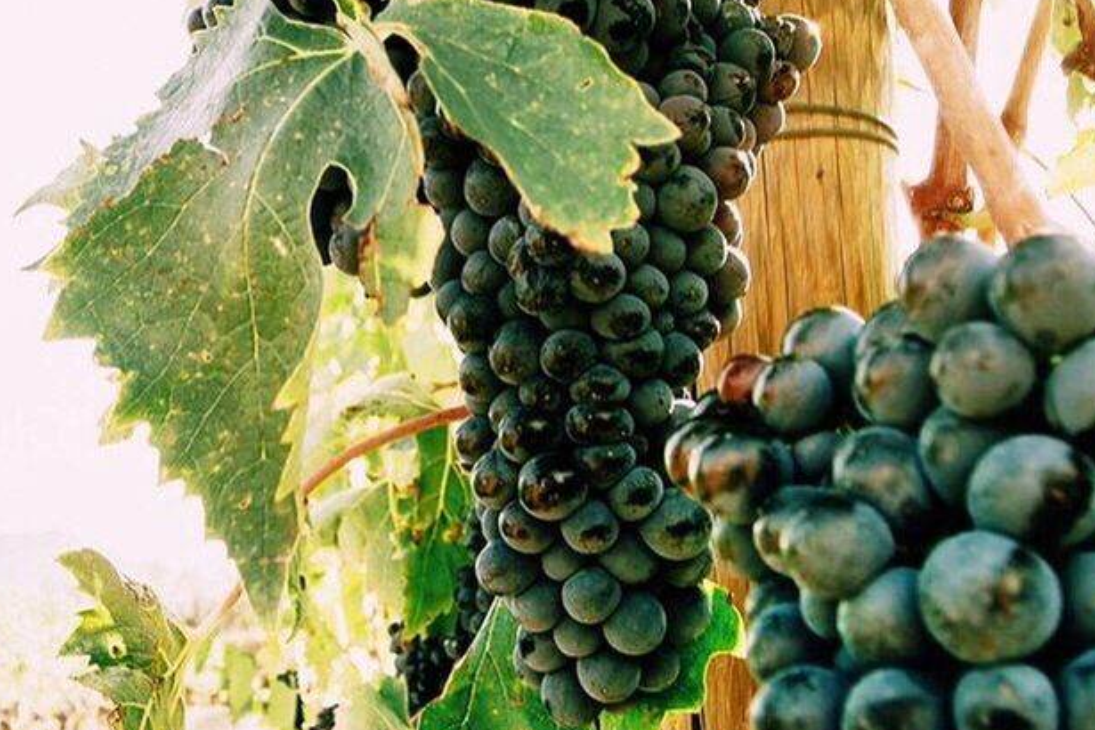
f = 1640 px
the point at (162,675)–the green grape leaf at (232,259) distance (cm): 18.4
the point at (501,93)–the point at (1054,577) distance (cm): 13.8
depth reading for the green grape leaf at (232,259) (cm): 35.3
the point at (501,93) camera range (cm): 30.8
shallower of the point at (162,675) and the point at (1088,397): point at (1088,397)
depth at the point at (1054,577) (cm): 21.8
